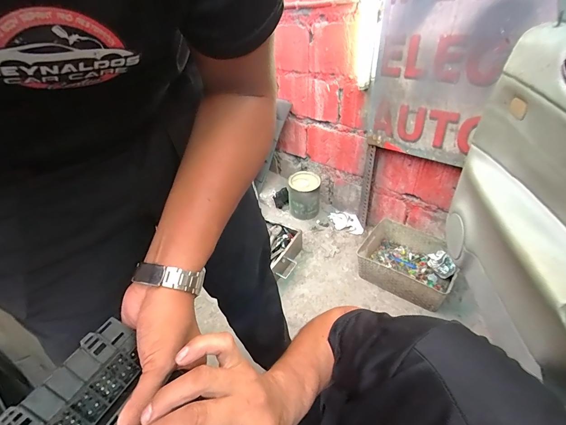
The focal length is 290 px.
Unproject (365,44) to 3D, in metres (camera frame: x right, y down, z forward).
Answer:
(0.302, -0.614, 1.066)

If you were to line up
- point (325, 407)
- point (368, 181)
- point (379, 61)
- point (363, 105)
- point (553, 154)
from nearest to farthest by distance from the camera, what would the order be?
point (553, 154)
point (325, 407)
point (379, 61)
point (363, 105)
point (368, 181)

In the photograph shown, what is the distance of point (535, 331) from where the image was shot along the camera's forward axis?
1.507 feet

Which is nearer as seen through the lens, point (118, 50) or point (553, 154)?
point (118, 50)

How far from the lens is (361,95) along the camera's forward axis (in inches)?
46.51

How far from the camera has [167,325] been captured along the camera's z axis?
0.810 ft

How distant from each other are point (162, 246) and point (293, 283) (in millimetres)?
961

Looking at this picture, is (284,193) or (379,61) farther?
(284,193)

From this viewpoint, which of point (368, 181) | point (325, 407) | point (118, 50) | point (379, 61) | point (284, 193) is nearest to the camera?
point (118, 50)

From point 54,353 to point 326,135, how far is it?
1292mm

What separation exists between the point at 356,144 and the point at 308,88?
0.358 m

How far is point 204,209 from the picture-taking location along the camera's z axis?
0.926 feet

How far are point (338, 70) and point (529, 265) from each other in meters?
1.035

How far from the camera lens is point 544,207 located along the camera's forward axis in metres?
0.491

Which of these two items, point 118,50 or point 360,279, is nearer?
point 118,50

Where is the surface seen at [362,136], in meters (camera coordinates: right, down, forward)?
(0.343, -0.327, 1.249)

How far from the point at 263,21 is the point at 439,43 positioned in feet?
2.668

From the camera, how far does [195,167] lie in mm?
296

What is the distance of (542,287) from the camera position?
0.424m

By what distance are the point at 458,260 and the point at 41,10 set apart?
2.716 feet

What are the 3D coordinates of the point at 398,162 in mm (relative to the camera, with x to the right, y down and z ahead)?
(473, -207, 1197)

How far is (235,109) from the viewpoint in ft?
0.971

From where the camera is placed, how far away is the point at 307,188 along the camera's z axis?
4.691 ft
